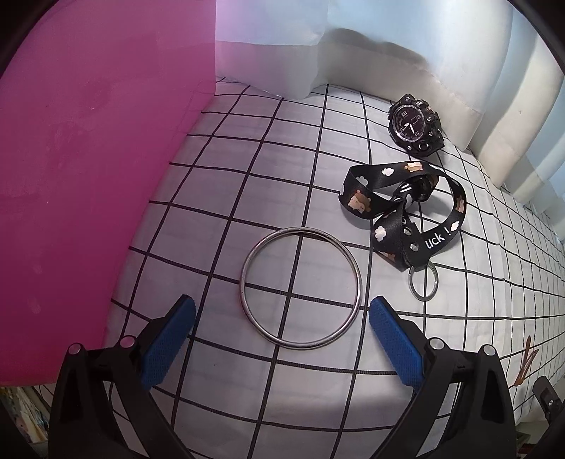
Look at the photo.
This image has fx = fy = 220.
| nearer the camera, the surface at (416, 240) or the surface at (195, 409) | The surface at (195, 409). |
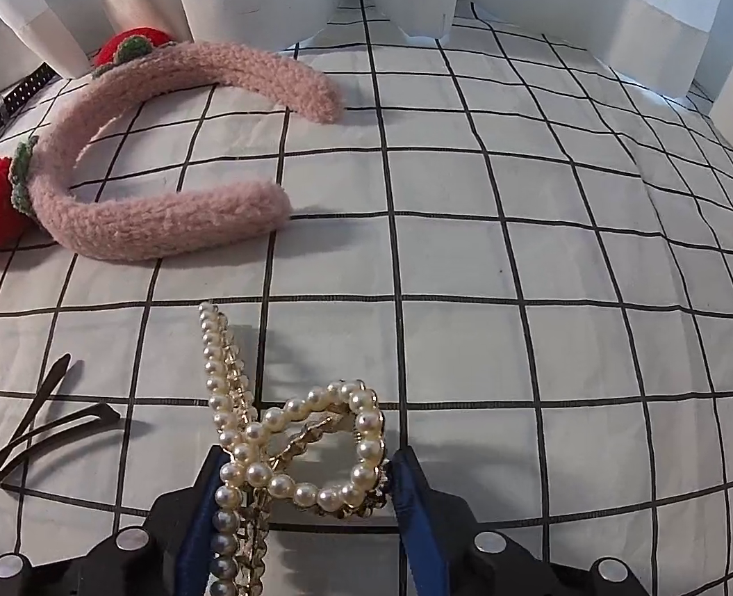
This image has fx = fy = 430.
| nearer the camera, the surface at (116, 412) or the surface at (167, 110) | The surface at (116, 412). |
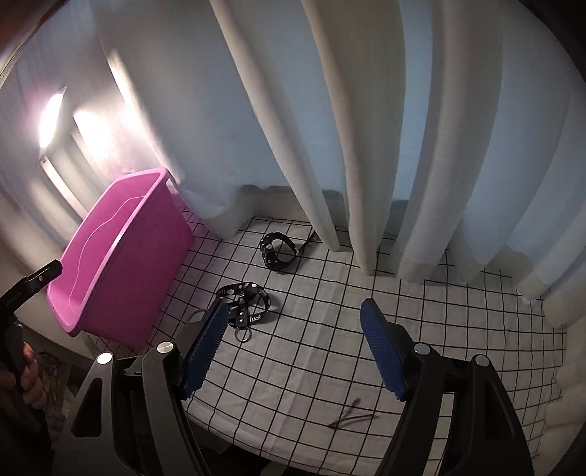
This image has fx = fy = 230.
| nearer the camera, the surface at (217, 91) or the surface at (232, 336) | The surface at (217, 91). |
